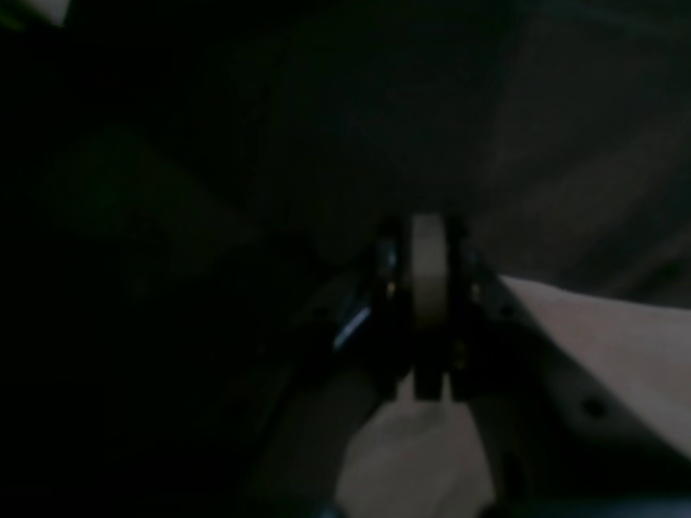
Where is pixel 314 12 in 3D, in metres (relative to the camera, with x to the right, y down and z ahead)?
(-0.012, -0.108, 0.196)

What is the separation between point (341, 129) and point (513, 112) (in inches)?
3.27

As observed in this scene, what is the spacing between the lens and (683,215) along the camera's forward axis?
209 mm

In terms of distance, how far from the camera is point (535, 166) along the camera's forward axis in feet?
0.669

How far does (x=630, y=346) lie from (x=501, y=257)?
91 millimetres

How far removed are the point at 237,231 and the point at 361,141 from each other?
2.66 inches

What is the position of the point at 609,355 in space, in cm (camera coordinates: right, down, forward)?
(14.1, 5.2, 21.2)

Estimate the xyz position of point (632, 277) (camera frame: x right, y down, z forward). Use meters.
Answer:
(0.152, 0.010, 0.209)

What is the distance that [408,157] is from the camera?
0.660ft

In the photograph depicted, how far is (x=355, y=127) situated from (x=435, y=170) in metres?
0.041

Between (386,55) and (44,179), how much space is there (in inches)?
5.94

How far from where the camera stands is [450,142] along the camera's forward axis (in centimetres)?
20.2

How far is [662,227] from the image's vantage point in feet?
0.685

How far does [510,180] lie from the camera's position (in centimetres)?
20.4

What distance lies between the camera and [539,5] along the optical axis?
19.9 cm

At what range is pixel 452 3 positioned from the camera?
0.198 metres

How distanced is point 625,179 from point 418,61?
0.122m

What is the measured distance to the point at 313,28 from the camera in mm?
196
